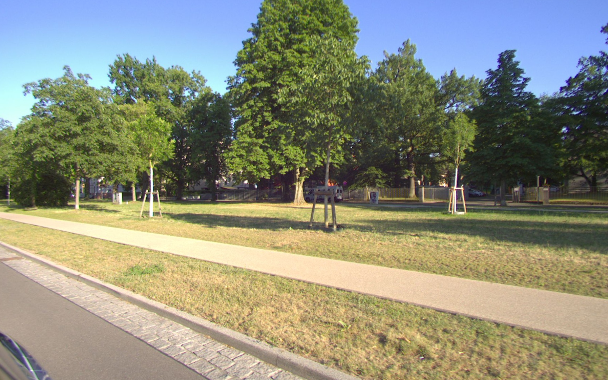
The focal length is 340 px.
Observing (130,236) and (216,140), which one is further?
(216,140)

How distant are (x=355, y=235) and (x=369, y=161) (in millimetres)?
36327

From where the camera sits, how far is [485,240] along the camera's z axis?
26.8 feet

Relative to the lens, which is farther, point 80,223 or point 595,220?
point 80,223

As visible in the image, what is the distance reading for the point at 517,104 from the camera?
2471 cm

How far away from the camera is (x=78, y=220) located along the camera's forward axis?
16905mm

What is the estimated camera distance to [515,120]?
2475cm

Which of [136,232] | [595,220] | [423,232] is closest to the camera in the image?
[423,232]

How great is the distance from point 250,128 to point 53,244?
1929cm

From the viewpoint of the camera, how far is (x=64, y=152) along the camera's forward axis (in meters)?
20.0

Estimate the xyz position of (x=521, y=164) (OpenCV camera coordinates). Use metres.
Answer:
(15.67, -1.79, 25.02)

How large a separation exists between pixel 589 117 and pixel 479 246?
45841 mm

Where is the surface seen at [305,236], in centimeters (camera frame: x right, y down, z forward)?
(3, 121, 909)

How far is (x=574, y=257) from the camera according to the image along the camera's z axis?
19.7 feet

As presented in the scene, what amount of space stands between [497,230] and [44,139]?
23.2 metres

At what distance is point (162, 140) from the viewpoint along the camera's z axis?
54.5ft

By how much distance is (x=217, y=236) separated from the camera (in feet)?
33.5

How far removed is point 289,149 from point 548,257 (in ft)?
70.8

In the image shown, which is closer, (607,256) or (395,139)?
(607,256)

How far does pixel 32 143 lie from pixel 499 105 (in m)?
30.5

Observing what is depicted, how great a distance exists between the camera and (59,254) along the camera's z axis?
26.6 feet

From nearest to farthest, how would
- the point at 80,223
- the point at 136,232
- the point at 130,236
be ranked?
the point at 130,236
the point at 136,232
the point at 80,223

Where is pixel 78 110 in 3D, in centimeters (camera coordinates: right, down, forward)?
(-1386, -473, 2024)
